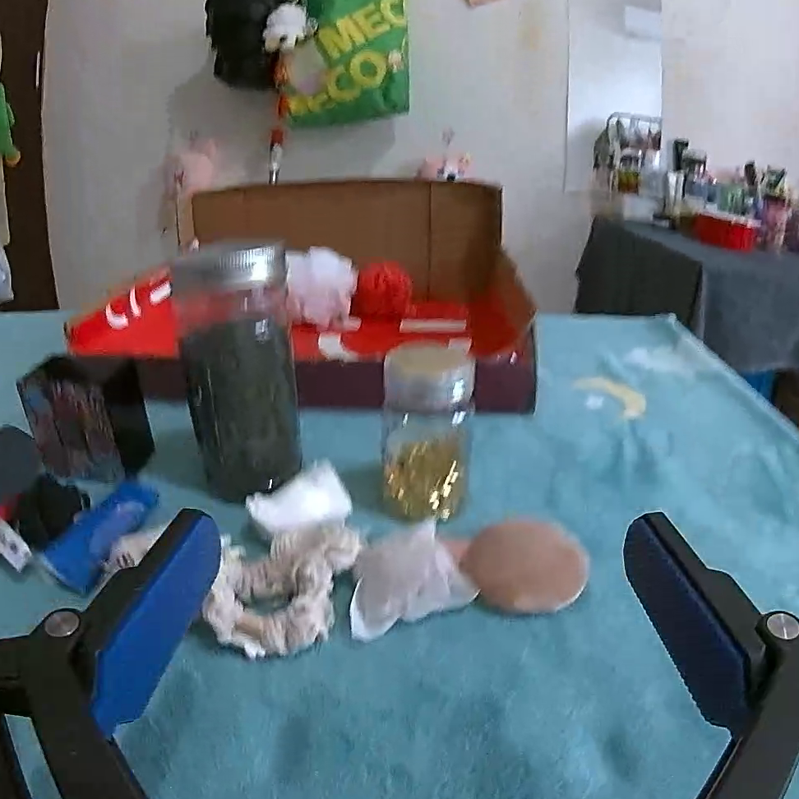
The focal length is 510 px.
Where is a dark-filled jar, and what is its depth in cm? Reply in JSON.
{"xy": [228, 292], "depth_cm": 20.6}
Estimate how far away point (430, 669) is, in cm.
16.1
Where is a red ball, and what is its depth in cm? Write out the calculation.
Location: (384, 292)
Opposite edges: (356, 289), (412, 290)
Size in pixels = sqrt((412 - 356)**2 + (290 - 289)**2) = 56 px
Real size ~ 5.6 cm
Distance = focal length * real size / size in pixels = 510 * 5.6 / 56 = 51.0 cm
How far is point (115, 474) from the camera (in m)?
0.252
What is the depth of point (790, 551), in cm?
19.9
